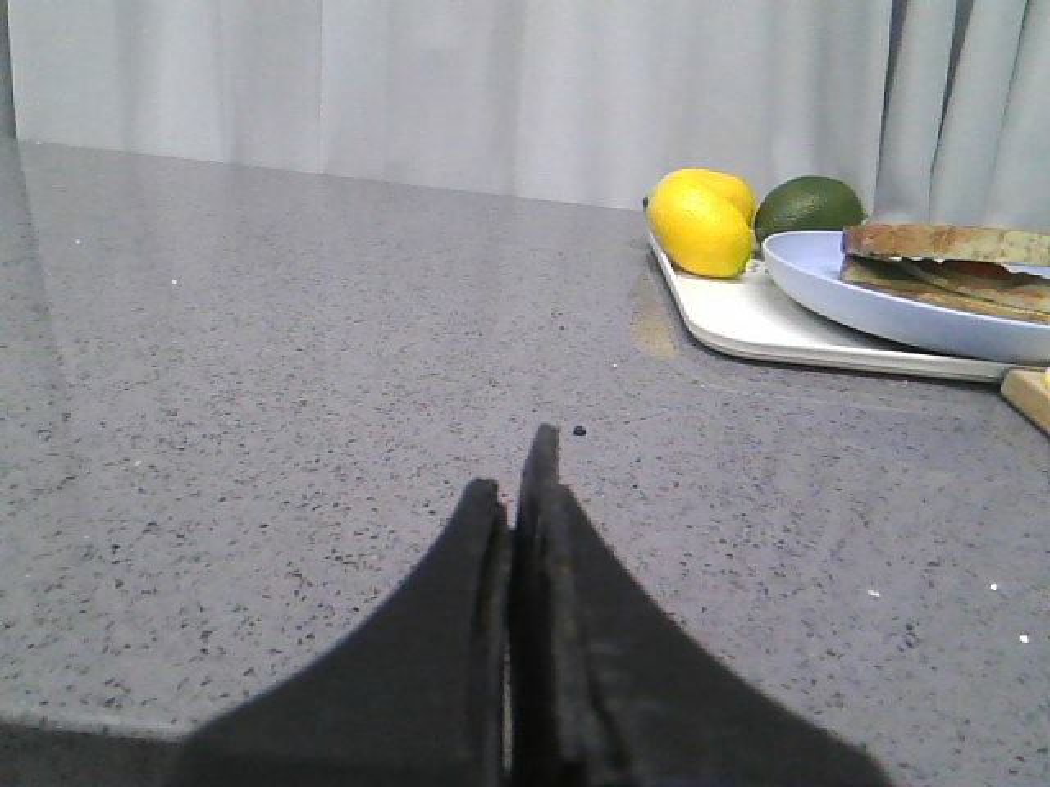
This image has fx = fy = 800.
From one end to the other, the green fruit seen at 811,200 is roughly 0.07 m.
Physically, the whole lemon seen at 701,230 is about 0.08 m in length.
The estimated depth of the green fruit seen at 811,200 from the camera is 0.60 m.
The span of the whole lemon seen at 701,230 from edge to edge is 0.05 m.
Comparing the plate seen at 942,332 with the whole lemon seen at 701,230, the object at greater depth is the whole lemon.
